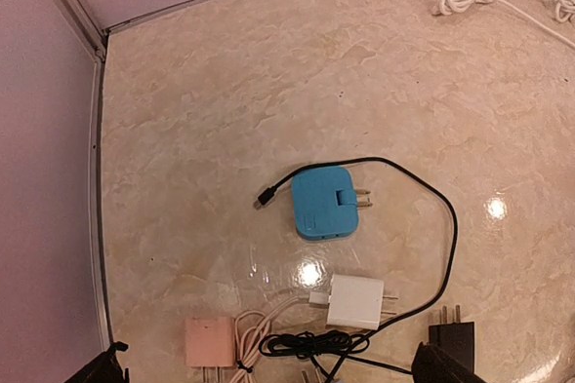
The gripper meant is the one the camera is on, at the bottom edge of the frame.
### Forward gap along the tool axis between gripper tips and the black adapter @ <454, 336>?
4.0 inches.

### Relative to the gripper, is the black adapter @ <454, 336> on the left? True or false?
False.

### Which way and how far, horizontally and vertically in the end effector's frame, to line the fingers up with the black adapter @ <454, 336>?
Right: 6.1 inches, then down: 4.6 inches.

